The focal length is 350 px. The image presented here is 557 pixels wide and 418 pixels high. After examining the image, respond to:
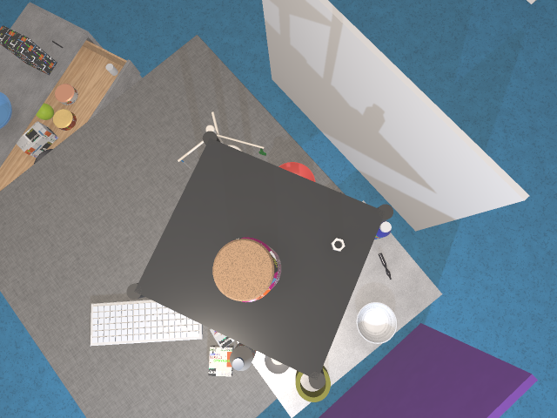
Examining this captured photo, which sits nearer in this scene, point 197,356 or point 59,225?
point 197,356

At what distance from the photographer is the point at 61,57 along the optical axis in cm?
140.0

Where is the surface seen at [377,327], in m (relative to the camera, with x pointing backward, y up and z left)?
(-1.070, -0.367, -0.305)

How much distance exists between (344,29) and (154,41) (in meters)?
1.419

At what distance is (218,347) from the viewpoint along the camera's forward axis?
1057 mm

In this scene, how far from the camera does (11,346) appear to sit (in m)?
1.798

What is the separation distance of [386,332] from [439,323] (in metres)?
0.832

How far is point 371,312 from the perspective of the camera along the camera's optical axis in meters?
1.078

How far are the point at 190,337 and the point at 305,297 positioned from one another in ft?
2.428

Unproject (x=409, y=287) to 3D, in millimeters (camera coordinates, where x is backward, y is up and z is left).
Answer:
(-1088, -248, -412)

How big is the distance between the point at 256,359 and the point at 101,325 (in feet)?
1.650

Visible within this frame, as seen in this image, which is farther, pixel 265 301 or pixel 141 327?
pixel 141 327

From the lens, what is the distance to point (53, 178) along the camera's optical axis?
3.946 ft

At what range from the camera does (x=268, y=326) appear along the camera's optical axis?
0.469m

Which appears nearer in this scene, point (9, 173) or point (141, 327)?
point (141, 327)

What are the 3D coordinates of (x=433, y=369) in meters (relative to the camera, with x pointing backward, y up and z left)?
(-1.281, -0.594, -0.575)

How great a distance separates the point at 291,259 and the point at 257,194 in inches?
4.13

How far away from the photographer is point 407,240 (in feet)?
5.872

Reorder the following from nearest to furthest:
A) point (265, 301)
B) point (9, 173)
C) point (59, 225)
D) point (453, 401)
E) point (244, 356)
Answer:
point (265, 301)
point (244, 356)
point (453, 401)
point (59, 225)
point (9, 173)

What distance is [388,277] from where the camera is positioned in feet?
3.597

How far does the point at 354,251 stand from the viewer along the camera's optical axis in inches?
18.90

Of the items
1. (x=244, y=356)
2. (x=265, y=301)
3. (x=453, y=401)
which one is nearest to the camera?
(x=265, y=301)

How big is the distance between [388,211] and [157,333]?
2.929 feet
